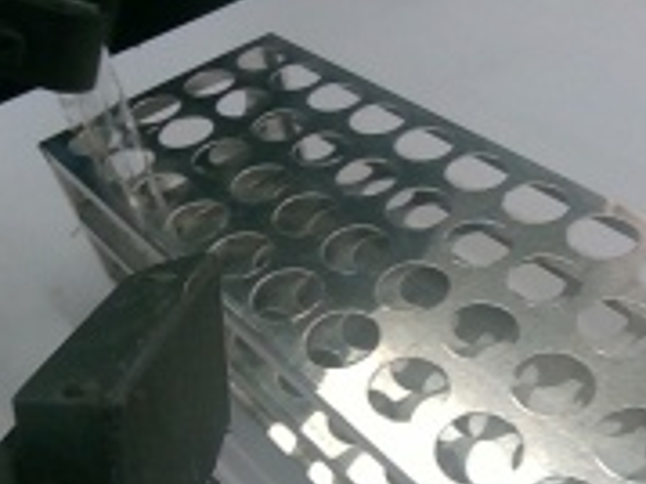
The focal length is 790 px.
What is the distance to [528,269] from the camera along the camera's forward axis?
19.7 centimetres

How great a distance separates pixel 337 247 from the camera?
21.7cm

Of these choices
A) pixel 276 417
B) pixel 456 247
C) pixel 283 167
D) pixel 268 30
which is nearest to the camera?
pixel 456 247

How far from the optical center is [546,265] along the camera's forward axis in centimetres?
19.7

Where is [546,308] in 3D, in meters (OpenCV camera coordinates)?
(0.054, 0.016, 0.185)

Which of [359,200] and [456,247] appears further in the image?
[359,200]

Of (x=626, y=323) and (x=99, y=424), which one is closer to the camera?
(x=99, y=424)

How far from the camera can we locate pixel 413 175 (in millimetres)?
237

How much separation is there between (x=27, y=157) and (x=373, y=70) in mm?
191

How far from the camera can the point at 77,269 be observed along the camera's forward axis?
35.4cm

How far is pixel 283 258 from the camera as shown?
217 millimetres

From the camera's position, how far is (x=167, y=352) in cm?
8.2

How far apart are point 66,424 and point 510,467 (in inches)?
4.22

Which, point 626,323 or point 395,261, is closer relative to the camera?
point 626,323

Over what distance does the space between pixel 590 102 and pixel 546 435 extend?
0.270 metres

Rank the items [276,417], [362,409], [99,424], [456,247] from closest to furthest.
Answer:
[99,424] < [362,409] < [456,247] < [276,417]

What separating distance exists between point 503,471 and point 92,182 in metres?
0.173

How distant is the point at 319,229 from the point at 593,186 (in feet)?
0.543

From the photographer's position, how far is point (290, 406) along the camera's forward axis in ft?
0.717

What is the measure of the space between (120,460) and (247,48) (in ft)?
0.880

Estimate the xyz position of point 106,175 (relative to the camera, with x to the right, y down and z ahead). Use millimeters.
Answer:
(-70, -21, 268)

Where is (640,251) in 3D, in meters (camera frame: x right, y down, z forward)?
(0.082, 0.002, 0.195)

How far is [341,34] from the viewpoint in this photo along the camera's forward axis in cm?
49.1
